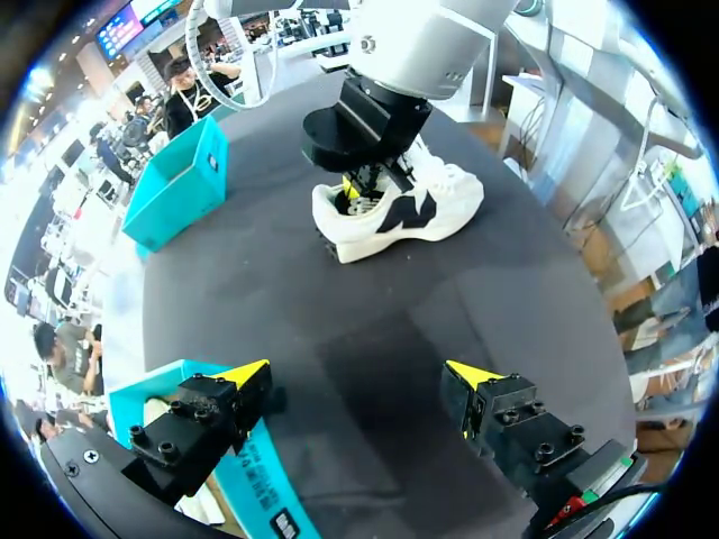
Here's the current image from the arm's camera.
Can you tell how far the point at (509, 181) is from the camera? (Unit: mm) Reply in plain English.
The range from the camera to the point at (509, 181) is 406 mm.
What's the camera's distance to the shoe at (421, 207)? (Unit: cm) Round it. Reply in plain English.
In camera coordinates, the shoe at (421, 207) has a depth of 33 cm.
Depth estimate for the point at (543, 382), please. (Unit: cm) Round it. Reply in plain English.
Measured from the camera, the point at (543, 382) is 26 cm away.
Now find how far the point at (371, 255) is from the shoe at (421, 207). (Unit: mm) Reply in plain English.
The direct distance between the shoe at (421, 207) and the point at (371, 255) works out to 115 mm.
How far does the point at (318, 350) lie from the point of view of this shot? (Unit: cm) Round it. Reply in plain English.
From the viewpoint of this photo, the point at (318, 350) is 34 cm away.
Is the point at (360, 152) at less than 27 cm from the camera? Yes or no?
yes
